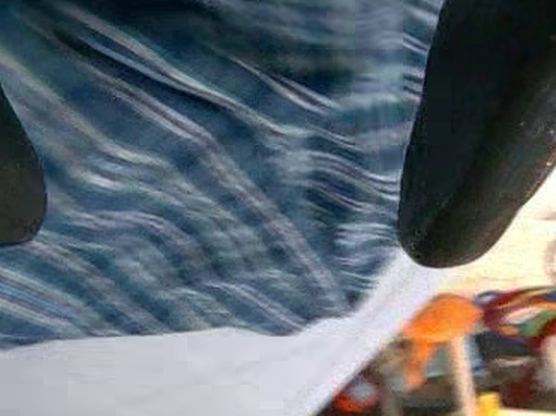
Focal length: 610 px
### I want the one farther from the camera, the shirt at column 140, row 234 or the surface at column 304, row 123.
the shirt at column 140, row 234

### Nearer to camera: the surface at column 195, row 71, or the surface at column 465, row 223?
the surface at column 465, row 223

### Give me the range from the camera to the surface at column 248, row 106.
232 mm

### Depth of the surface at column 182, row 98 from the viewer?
225 mm

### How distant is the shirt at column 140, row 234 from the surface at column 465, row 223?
239 mm

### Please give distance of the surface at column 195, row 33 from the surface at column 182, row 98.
29 mm

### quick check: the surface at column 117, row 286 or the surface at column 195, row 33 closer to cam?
the surface at column 195, row 33

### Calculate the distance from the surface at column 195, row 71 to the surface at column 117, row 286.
173 mm

